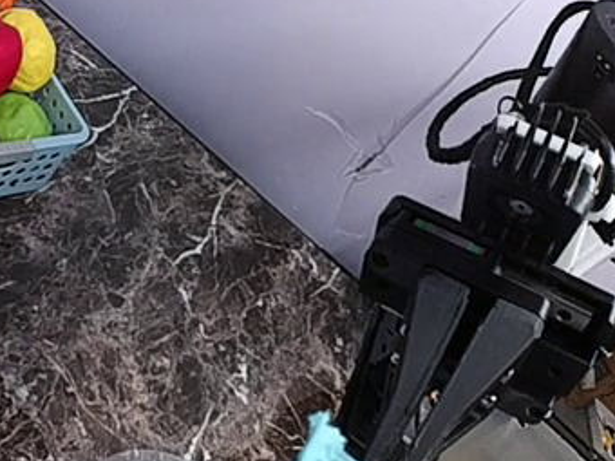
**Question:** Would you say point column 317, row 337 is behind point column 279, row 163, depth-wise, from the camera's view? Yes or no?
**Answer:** no

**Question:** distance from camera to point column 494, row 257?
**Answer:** 22.1 cm

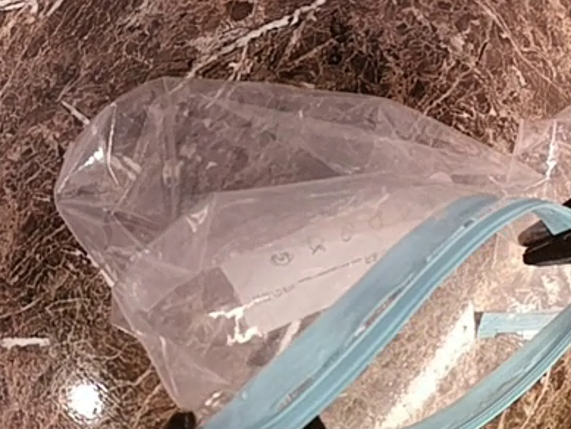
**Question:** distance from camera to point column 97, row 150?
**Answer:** 27.6 cm

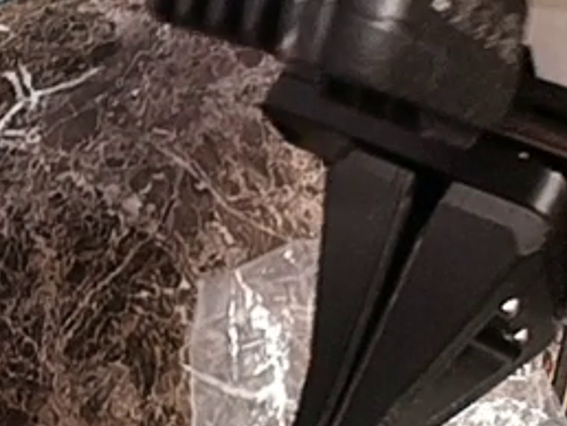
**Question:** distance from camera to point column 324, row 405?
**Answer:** 14.8 cm

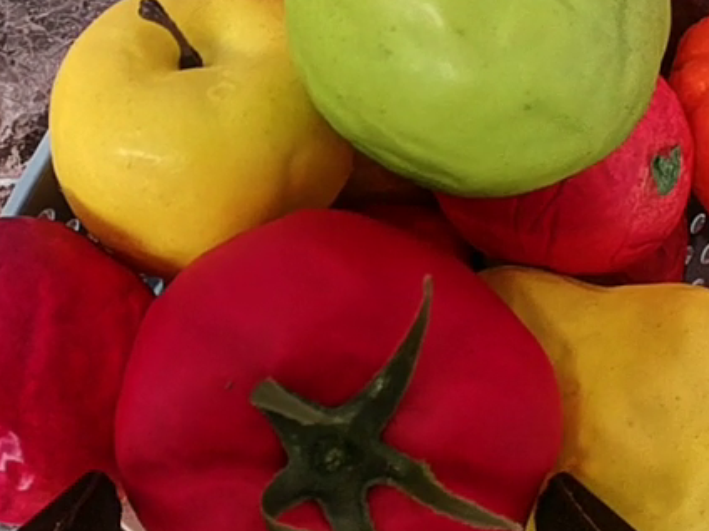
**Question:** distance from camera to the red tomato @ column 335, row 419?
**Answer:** 7.6 cm

